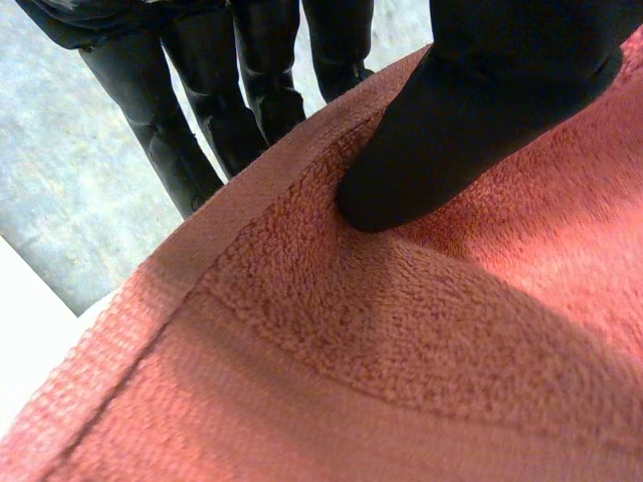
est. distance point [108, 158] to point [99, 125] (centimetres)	4.9
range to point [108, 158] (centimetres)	60.5
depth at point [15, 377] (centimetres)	47.0
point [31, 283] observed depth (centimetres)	59.4
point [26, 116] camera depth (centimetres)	56.3
